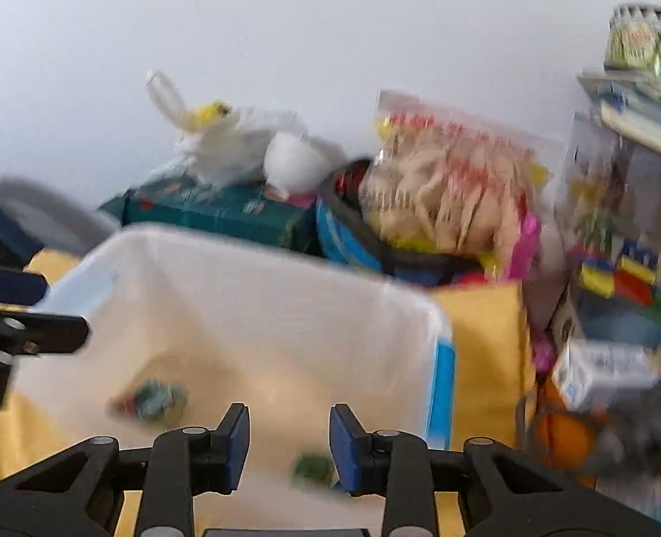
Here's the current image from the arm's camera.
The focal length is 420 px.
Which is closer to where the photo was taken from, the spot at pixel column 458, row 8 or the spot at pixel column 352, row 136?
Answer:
spot at pixel column 458, row 8
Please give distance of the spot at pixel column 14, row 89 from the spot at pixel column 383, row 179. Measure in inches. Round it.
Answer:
34
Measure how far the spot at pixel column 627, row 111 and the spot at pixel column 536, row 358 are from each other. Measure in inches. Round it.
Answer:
10
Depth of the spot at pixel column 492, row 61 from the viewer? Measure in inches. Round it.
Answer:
21
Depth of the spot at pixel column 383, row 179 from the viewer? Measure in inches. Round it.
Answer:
20
